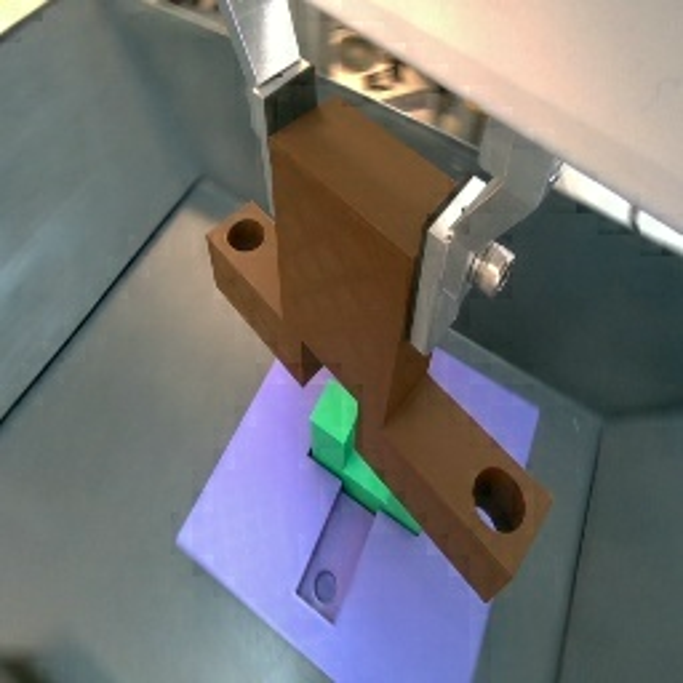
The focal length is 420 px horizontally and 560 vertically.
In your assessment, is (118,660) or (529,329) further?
(529,329)

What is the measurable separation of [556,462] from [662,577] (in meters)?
0.110

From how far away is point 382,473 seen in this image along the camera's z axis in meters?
0.181

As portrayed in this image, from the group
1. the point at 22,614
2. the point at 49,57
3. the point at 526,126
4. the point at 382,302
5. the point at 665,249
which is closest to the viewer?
the point at 526,126

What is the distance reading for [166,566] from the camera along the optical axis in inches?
14.56

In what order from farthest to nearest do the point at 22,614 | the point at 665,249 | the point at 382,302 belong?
the point at 22,614
the point at 665,249
the point at 382,302

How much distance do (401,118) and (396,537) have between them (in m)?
0.287

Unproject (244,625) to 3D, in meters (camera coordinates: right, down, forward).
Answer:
(-0.077, 0.182, 0.353)

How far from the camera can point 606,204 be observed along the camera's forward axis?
0.341 m

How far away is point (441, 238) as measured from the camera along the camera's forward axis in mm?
105

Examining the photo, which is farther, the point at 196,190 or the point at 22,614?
the point at 196,190

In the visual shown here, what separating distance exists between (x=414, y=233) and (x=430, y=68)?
0.040m

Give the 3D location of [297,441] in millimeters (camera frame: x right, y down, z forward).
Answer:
(-32, 66, 362)

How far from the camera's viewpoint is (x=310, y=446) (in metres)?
0.360

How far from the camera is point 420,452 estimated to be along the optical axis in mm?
162

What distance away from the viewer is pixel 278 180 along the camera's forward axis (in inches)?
5.52

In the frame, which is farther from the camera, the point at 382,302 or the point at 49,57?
the point at 49,57

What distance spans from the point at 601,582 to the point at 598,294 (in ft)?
0.611

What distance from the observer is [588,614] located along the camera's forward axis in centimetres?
34.4

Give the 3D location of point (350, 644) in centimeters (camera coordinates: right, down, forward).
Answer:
(1.2, 16.6, 30.1)

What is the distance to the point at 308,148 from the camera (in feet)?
0.432

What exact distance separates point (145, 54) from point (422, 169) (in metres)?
0.505

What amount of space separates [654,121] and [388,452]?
127 millimetres
